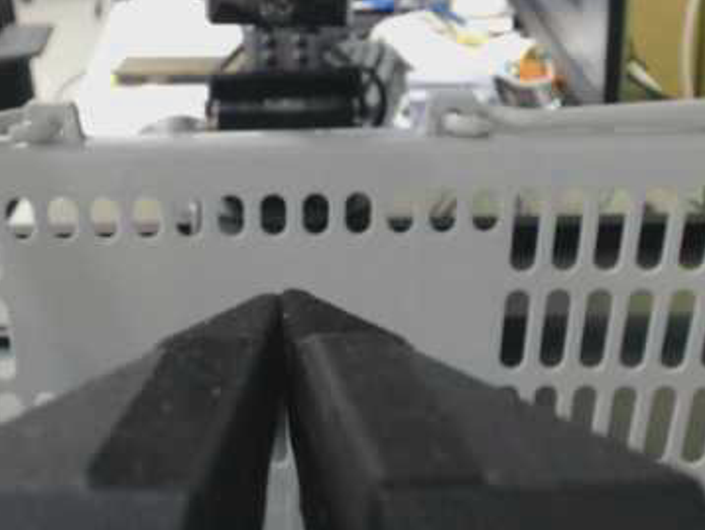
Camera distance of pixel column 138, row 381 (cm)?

I'd estimate 11.4 cm.

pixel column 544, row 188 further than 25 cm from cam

Yep.

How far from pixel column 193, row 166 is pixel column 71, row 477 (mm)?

358 mm

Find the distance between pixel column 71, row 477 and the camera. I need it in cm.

8.9 cm.

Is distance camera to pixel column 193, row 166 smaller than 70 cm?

Yep.

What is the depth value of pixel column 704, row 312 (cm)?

48.3 cm from the camera.

